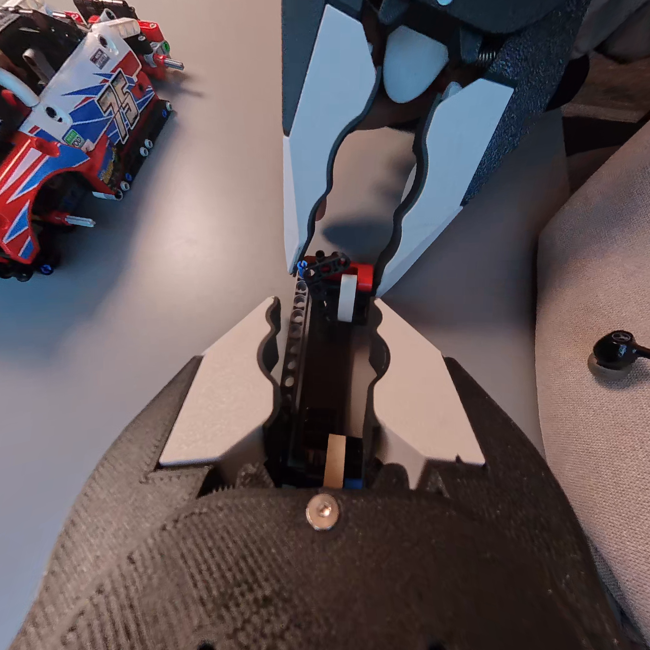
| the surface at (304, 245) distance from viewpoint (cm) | 14 |
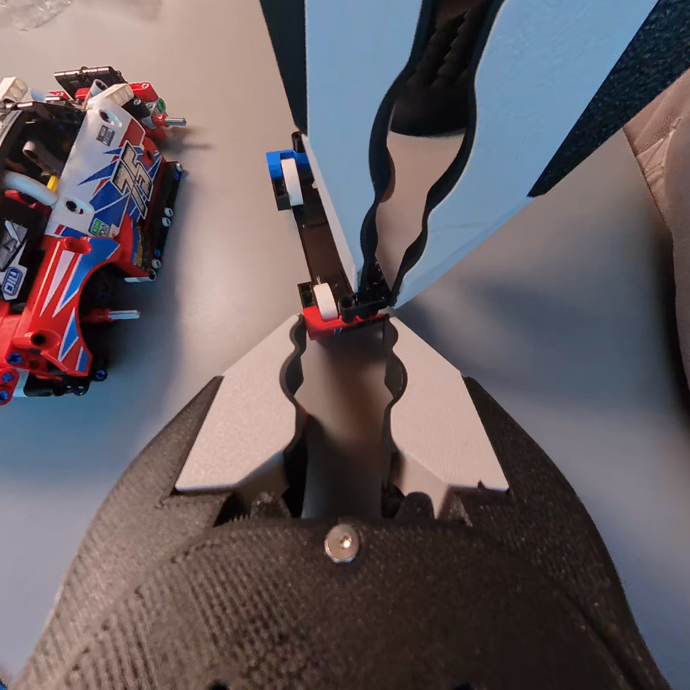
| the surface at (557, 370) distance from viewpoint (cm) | 15 |
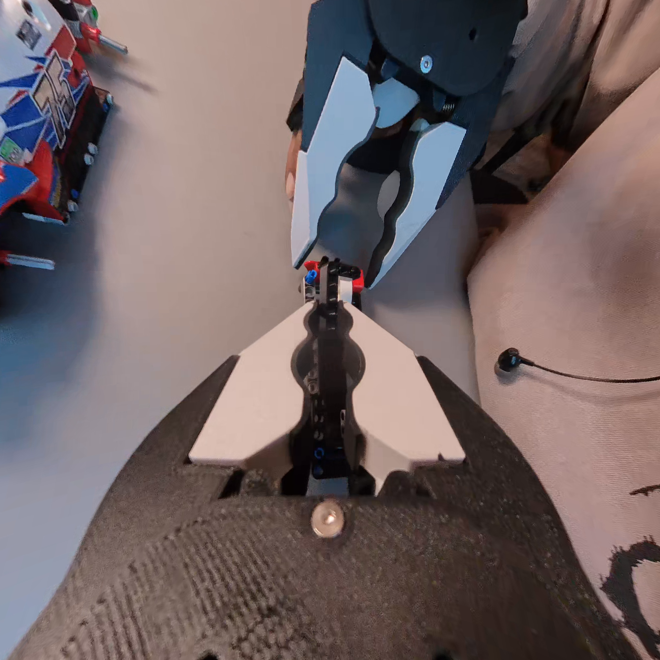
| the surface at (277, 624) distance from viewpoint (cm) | 4 |
